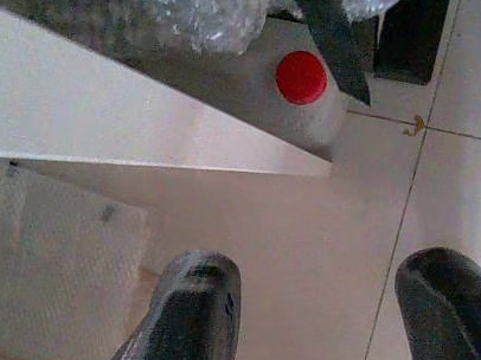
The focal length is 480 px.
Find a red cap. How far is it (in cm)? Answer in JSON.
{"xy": [302, 78], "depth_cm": 39.8}
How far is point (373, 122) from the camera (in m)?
0.635
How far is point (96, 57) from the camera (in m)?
0.110
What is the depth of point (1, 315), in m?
0.796
